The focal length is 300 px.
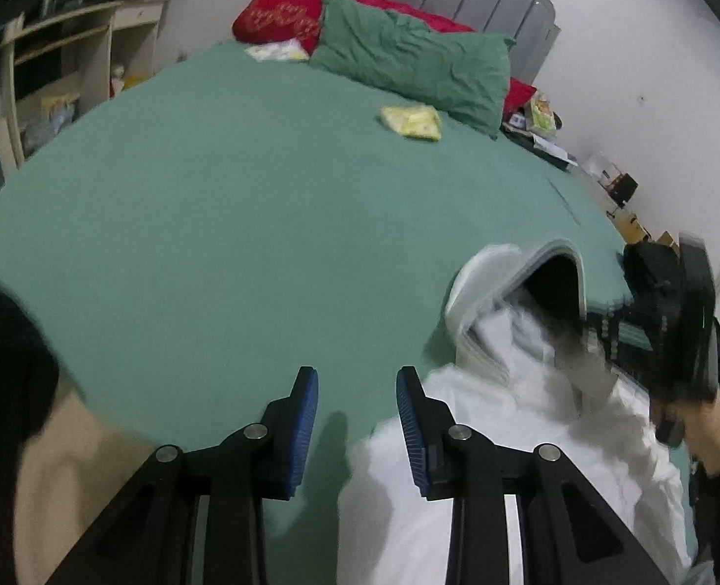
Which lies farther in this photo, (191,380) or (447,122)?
(447,122)

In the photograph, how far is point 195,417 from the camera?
0.443ft

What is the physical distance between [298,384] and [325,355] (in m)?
0.083

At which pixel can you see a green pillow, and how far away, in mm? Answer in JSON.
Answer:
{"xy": [414, 62], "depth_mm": 678}

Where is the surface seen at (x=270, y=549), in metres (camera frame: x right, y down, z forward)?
(-0.044, 0.127, 0.105)

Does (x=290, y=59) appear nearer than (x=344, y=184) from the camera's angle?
No

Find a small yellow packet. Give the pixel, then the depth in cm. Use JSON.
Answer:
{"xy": [412, 120], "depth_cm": 49.0}

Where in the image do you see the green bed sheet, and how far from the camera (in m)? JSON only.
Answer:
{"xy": [213, 219], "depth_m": 0.224}

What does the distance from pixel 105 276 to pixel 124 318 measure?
0.042 metres

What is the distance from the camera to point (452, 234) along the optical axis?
12.59 inches

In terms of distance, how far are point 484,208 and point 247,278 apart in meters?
0.342

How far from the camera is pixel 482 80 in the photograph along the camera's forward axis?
0.669 metres

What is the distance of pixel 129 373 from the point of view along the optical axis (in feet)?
0.435

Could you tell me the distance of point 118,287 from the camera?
0.159m

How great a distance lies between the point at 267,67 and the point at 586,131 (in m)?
1.954

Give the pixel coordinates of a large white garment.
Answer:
[507,440]

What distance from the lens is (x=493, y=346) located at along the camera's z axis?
198mm

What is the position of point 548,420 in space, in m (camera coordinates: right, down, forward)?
(0.153, 0.103, 0.196)

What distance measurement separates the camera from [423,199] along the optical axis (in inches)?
13.74

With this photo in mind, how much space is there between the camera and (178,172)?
0.810ft

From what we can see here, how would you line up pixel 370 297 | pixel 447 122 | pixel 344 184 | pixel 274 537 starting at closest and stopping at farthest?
1. pixel 274 537
2. pixel 370 297
3. pixel 344 184
4. pixel 447 122
